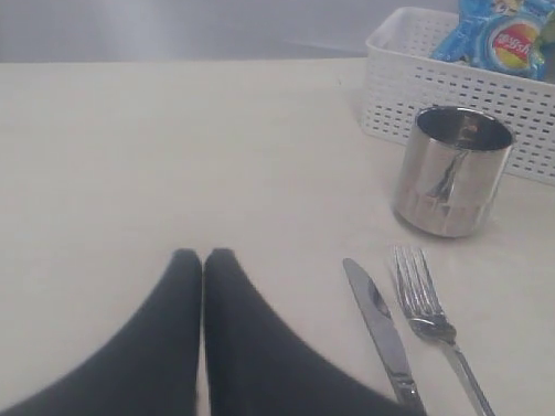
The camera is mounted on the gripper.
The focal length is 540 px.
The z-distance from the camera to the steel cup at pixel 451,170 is 0.373 m.
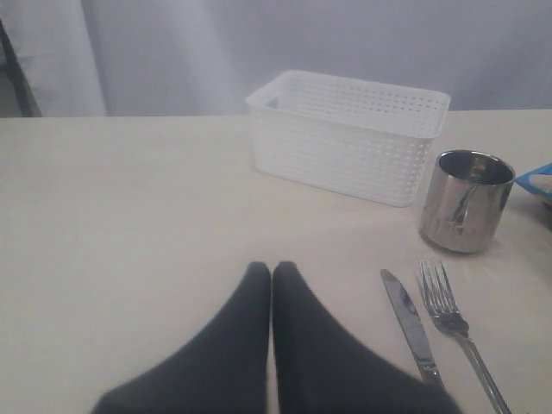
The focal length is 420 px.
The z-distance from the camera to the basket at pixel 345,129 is 0.444 m.
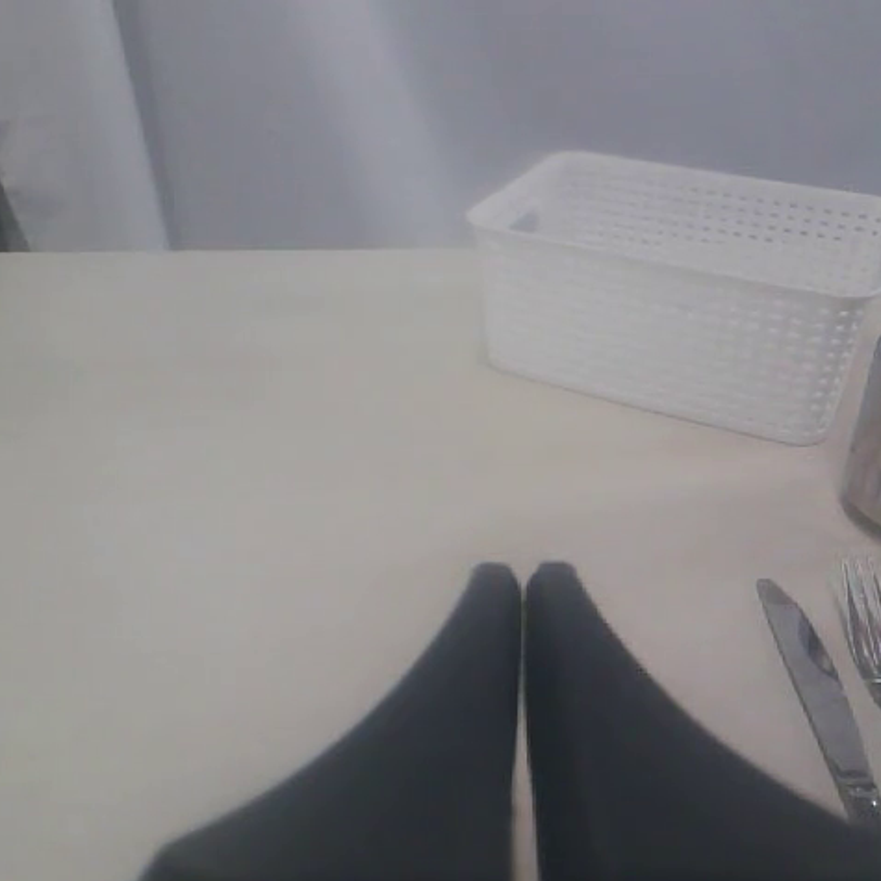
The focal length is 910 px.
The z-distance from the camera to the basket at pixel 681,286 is 0.447 m.
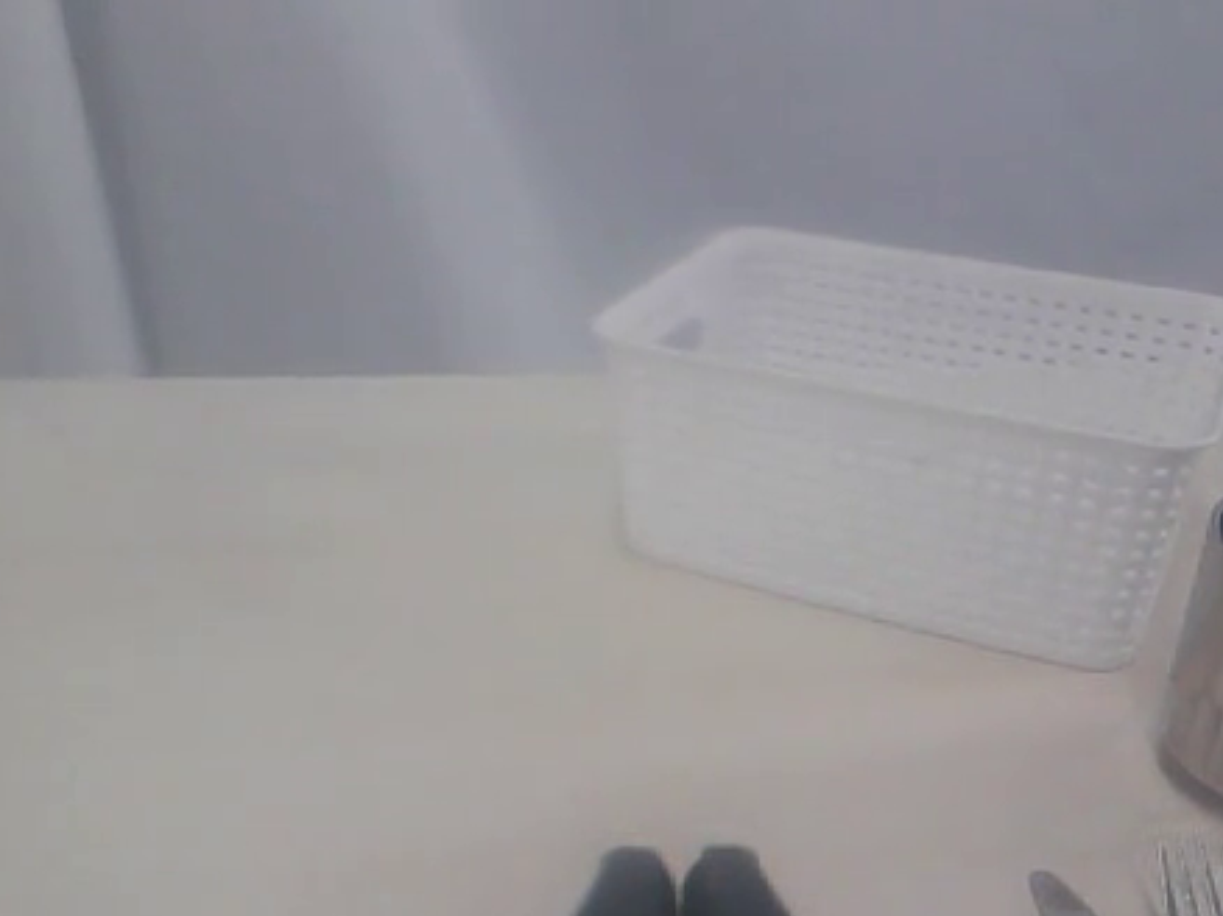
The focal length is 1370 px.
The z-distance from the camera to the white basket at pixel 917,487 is 0.459 m.
